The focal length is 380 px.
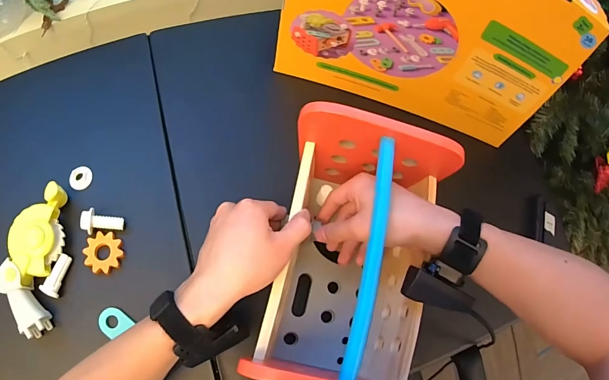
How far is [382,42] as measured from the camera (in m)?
0.47

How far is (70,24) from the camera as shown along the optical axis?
3.489 feet

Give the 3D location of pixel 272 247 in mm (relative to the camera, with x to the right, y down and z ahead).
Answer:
(-28, 50, 330)

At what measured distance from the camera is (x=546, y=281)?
0.893 feet

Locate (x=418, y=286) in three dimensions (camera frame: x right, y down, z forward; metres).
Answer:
(0.109, 0.087, 0.336)

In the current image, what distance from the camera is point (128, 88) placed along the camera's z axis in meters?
0.52

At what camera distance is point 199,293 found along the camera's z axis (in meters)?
0.29

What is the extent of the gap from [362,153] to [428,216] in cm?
10.7

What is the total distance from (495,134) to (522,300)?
37.1 centimetres

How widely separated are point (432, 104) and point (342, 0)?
218mm

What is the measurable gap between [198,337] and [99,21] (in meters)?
1.27

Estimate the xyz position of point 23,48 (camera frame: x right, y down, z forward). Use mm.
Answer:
(-975, -552, 1028)

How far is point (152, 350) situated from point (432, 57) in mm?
473

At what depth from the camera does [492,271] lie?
299 millimetres

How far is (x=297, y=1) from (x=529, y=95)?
349mm

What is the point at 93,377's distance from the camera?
0.808 ft

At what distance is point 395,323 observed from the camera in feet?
1.24

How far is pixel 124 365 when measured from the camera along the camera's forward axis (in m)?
0.26
